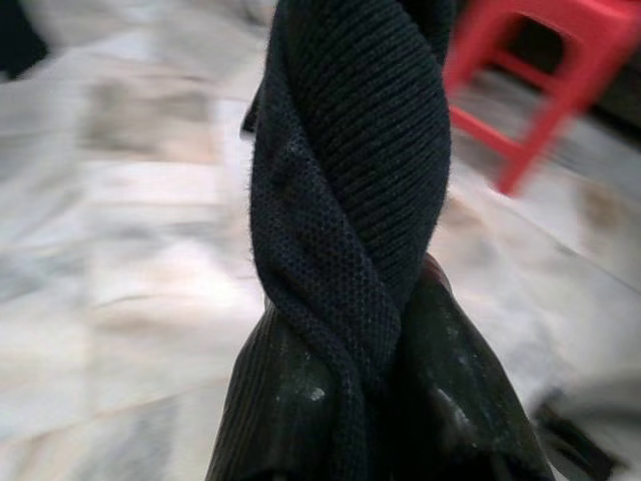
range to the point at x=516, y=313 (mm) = 844
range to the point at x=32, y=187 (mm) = 830
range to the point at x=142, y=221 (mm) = 825
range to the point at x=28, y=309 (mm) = 748
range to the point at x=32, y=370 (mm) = 710
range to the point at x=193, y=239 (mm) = 825
